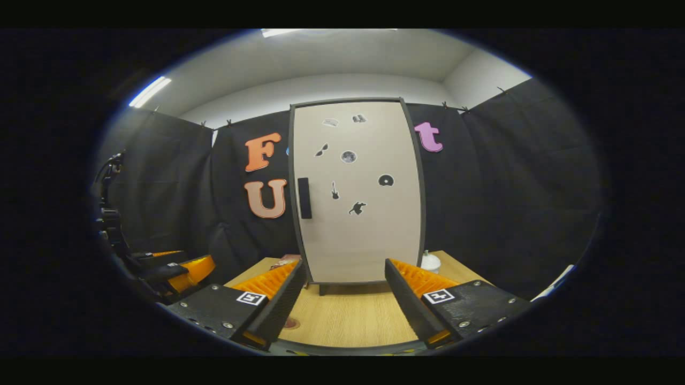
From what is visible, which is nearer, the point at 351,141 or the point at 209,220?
the point at 351,141

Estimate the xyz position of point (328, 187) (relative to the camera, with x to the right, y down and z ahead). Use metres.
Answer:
(-0.046, -0.030, 0.513)

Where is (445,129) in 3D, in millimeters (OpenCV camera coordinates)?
(689, -519, 912)

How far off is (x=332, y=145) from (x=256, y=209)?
0.754 m

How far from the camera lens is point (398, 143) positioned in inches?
20.07

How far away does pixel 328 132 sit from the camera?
0.514 m

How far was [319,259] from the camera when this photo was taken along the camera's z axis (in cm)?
51.9

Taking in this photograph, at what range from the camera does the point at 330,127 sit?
514mm

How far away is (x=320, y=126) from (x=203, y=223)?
1152 millimetres

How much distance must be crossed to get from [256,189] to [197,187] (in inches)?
21.03

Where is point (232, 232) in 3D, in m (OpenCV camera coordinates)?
(-0.770, 0.280, 0.972)

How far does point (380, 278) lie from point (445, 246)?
2.158ft

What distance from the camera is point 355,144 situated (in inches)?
20.18

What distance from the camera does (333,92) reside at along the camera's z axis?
129.2 cm

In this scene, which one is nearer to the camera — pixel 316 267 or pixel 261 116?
pixel 316 267

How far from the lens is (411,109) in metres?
0.930

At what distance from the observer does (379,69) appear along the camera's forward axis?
136.5cm

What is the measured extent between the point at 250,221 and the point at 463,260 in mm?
1486

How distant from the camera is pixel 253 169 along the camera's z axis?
1.002 meters

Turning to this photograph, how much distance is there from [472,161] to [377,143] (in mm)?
832

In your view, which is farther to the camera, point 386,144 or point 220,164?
point 220,164
